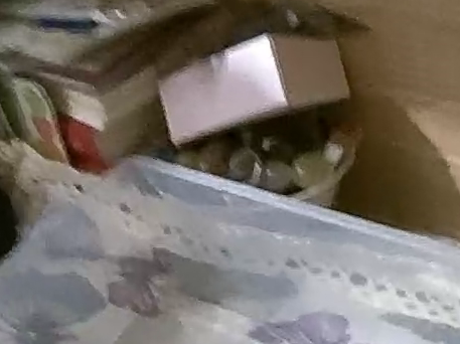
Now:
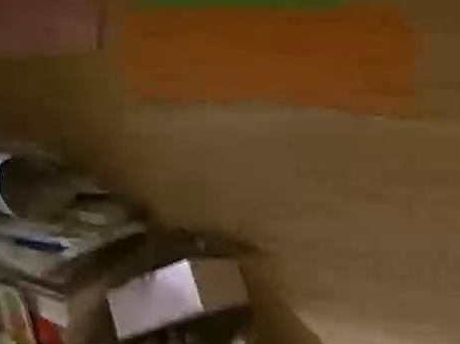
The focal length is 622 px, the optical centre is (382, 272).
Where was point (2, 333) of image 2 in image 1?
[23, 142]
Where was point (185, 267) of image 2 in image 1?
[265, 47]
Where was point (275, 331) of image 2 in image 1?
[383, 137]
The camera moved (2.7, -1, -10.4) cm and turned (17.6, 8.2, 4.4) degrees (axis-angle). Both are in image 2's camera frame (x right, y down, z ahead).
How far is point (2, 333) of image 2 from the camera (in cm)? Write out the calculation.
In image 1: (23, 142)
Lens distortion: too large to triangulate
Depth by eye ≈ 37.4 cm
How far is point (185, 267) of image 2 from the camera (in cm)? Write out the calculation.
In image 1: (265, 47)
Lens distortion: too large to triangulate
Depth by eye ≈ 37.3 cm
